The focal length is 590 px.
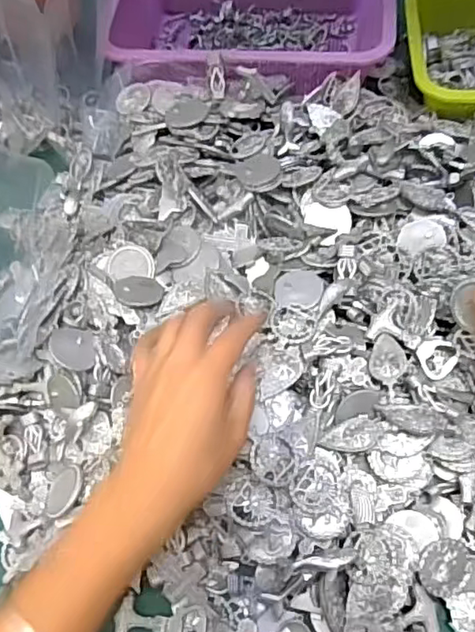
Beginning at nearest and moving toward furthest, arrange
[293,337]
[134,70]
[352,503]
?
1. [352,503]
2. [293,337]
3. [134,70]

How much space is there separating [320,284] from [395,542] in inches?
7.60

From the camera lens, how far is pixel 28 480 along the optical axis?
43.4 centimetres

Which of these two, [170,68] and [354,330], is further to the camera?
[170,68]

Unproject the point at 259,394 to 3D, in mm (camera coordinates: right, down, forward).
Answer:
(15, 55, 403)

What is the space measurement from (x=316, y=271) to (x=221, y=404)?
17.9cm

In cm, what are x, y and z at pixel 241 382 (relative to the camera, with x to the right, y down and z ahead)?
(0.3, 4.1, 35.4)

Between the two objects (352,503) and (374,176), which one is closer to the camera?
(352,503)

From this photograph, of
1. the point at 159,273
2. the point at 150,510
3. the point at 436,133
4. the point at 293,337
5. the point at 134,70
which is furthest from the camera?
the point at 134,70

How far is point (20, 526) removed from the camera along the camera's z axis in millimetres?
417

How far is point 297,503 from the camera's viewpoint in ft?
1.242

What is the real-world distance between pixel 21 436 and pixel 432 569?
311 mm

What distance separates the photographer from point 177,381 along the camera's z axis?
1.053 feet

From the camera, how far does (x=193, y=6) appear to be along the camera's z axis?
0.767m

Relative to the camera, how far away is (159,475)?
0.991 ft

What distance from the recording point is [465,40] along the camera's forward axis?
0.603 metres

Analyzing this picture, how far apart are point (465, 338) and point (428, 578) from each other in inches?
6.42

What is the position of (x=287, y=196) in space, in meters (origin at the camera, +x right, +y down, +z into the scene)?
(0.043, -0.101, 0.509)

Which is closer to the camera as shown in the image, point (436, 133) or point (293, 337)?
point (293, 337)

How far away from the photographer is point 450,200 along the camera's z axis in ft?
1.582

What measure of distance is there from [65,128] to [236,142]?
21.1 cm

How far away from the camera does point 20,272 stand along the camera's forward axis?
533mm

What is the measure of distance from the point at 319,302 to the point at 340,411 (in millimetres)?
84
